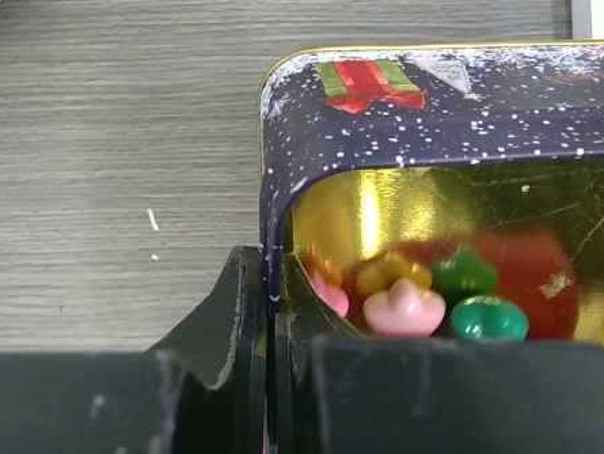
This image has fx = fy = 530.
The surface at (486,326) has a depth from the camera of 20 cm.
Between the surface at (437,99) and the surface at (231,222), the one that lies farther from the camera is the surface at (231,222).
Measured point to point, the surface at (334,409) and the surface at (437,99) are 9 cm apart.
The camera sees the surface at (40,390) at a depth of 3 cm.
Of the surface at (365,140) and the surface at (357,419), the one with the larger depth is the surface at (365,140).
Measured from the camera, the surface at (334,409) is 3 cm away.
A straight line from the surface at (40,390) to the surface at (486,326) would be 19 cm long.
